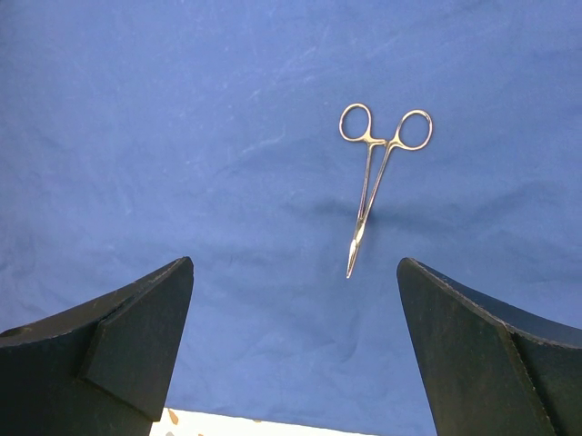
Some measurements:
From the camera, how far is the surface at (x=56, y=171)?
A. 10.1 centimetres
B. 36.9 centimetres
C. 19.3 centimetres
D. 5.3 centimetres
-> B.
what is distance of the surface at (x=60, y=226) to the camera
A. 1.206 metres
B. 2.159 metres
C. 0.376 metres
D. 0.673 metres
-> C.
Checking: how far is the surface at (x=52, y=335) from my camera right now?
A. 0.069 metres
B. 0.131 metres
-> A.
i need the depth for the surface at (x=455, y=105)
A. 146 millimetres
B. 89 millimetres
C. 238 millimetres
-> C.
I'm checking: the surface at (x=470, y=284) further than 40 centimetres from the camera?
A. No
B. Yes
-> A.
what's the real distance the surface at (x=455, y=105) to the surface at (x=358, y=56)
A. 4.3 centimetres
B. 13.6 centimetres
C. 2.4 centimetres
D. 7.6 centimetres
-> D.
